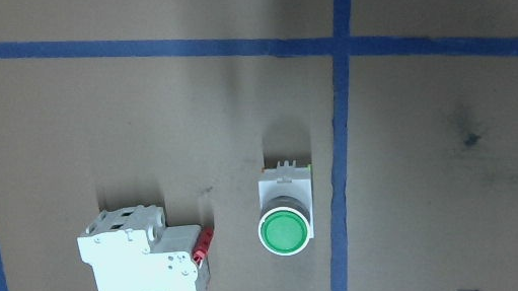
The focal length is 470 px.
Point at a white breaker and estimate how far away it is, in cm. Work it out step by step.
Pixel: (139, 256)
Edges: (96, 279), (206, 252)
Span in pixels = sqrt((206 - 96)**2 + (279 - 252)**2) = 113 px
True span ~ 6.4 cm
Depth = focal length * true span / span in pixels = 470 * 6.4 / 113 = 26.6 cm
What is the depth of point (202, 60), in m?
0.278
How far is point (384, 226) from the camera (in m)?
0.298
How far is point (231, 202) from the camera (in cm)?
30.0
